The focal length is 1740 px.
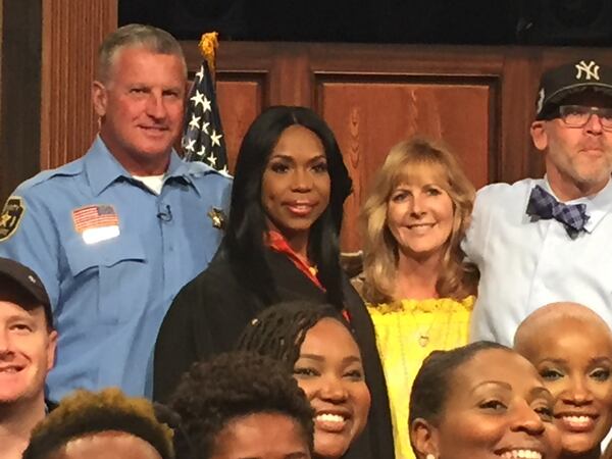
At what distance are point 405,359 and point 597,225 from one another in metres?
0.54

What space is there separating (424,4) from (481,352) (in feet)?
9.94

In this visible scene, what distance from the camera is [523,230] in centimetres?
404

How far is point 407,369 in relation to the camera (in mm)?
3973

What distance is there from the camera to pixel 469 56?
6.07m

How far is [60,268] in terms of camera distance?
3.82 metres

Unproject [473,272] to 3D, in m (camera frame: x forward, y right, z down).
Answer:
(4.15, 0.40, 0.10)

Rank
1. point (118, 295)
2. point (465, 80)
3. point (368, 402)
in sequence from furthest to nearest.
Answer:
point (465, 80)
point (118, 295)
point (368, 402)

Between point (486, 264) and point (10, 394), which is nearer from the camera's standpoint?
point (10, 394)

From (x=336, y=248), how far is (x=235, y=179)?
27 cm

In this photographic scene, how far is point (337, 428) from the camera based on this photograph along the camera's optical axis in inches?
123

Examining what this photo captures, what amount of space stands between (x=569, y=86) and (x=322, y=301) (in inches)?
32.6

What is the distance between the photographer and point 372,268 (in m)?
4.12

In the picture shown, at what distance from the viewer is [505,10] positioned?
6.08 meters

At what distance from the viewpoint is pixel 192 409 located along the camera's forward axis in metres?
2.72

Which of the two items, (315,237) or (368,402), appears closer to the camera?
(368,402)

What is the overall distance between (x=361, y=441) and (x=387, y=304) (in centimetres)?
51

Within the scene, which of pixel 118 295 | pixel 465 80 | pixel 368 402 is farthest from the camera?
pixel 465 80

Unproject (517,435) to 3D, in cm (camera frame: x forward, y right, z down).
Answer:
(305, 37, 36)

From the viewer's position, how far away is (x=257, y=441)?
8.54 feet

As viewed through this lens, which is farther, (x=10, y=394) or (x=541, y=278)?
(x=541, y=278)

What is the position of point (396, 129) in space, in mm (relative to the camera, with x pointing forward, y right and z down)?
(6043, 313, -349)

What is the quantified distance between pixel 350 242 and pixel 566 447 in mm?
2478
